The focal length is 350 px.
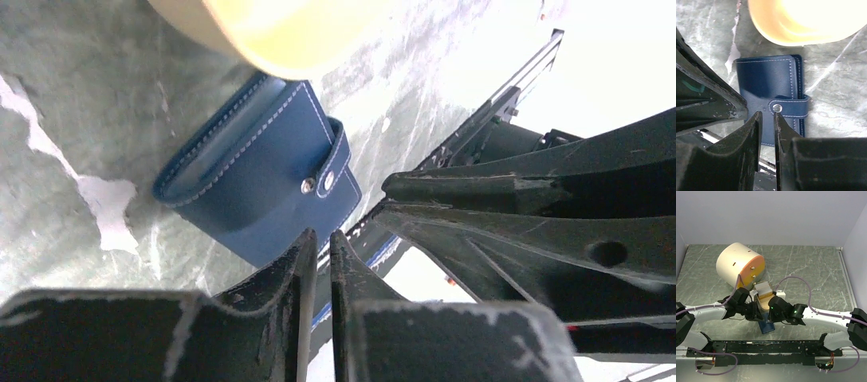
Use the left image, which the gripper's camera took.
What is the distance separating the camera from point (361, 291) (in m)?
0.081

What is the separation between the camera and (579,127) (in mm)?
616

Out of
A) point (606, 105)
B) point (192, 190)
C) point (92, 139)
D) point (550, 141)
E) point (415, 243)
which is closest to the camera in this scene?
point (92, 139)

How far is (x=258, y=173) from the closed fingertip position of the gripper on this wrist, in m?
0.038

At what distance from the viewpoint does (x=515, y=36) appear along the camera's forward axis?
38.2cm

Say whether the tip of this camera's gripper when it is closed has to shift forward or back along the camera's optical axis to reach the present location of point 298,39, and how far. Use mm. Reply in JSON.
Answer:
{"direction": "back", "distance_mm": 30}

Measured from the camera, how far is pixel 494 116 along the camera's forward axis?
16.29 inches

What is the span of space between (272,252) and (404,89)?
147 mm

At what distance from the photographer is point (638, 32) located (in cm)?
49.7

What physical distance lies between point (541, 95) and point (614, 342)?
0.611 metres

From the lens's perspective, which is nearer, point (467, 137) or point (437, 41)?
point (437, 41)

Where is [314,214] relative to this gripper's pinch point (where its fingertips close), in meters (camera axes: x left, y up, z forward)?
(0.006, 0.006, 0.042)

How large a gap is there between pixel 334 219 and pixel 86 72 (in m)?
0.142

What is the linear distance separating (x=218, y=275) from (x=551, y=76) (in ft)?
2.181

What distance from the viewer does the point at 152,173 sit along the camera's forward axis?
12.9cm

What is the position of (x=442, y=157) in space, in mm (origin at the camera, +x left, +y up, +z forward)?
(-111, 38, 360)

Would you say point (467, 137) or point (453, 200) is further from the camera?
point (467, 137)

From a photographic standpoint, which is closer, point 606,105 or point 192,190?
point 192,190

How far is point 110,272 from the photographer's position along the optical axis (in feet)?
0.436

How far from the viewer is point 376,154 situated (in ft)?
0.831

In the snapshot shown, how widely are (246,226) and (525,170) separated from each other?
119 millimetres

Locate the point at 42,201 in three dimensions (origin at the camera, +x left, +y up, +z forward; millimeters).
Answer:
(91, -3, 105)

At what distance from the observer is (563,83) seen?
598mm

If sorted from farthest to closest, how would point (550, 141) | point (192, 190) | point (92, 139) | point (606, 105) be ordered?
point (606, 105) > point (550, 141) > point (192, 190) > point (92, 139)

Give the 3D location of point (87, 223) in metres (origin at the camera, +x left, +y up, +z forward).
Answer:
(0.087, -0.011, 0.118)

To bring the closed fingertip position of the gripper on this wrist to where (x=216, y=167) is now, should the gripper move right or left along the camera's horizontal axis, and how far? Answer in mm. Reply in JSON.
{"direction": "left", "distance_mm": 42}

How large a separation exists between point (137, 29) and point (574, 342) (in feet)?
0.641
